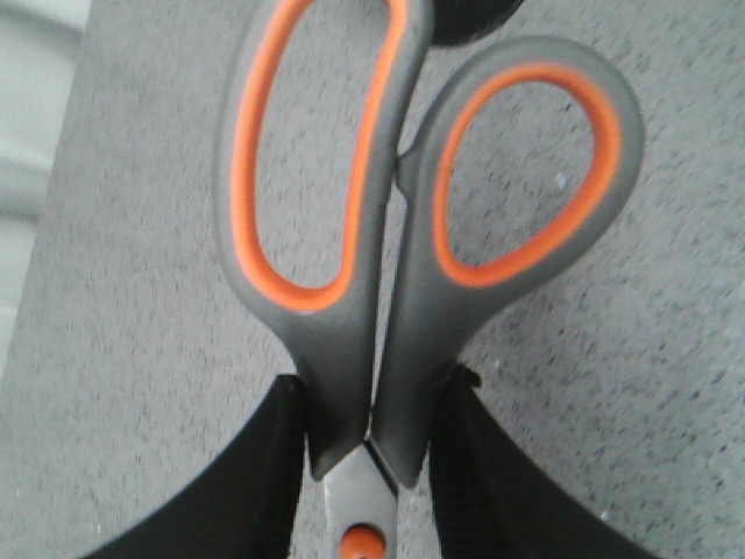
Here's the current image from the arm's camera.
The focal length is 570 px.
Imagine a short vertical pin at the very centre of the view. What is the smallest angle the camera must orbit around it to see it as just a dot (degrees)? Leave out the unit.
28
